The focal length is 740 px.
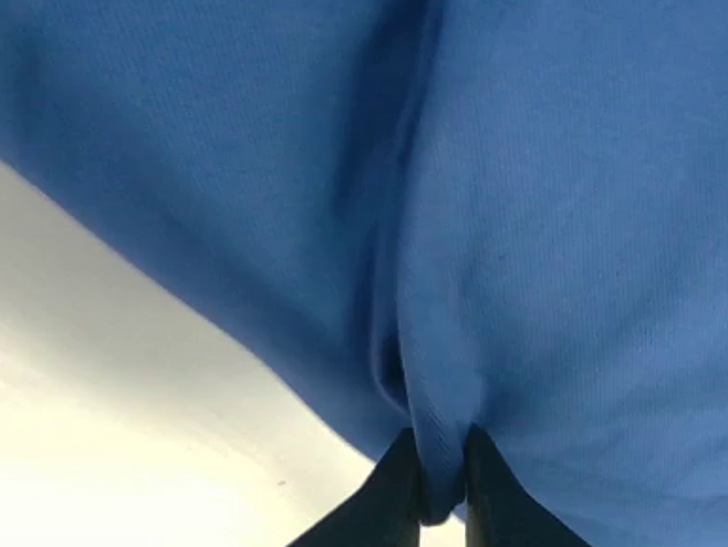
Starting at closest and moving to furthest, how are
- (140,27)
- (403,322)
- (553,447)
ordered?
(140,27)
(403,322)
(553,447)

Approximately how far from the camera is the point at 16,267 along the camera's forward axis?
13.7 centimetres

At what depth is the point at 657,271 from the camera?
144 mm

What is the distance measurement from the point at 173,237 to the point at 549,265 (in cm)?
6.9

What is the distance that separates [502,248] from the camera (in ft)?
0.45

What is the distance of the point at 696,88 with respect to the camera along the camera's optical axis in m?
0.13

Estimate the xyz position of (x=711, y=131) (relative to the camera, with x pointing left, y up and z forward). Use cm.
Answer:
(-6.4, 2.6, 13.3)

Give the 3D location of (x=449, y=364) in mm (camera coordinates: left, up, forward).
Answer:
(-17, -18, 141)

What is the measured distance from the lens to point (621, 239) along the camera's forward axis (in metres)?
0.14

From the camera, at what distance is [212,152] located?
0.12 m

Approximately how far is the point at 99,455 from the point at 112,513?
2.1 cm

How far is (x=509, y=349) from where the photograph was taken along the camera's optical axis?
0.481 ft

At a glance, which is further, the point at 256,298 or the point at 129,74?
the point at 256,298

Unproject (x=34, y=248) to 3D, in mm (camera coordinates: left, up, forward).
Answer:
(57, 4, 136)

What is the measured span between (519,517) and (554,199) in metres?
0.06

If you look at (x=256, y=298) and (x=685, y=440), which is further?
(x=685, y=440)

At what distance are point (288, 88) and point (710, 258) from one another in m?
0.09

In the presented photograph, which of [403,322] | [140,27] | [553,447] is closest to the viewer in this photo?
[140,27]

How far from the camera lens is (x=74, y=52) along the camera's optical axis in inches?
4.47

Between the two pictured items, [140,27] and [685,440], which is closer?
[140,27]

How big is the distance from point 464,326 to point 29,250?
79 mm

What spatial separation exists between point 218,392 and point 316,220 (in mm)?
57

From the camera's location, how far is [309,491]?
0.644 feet
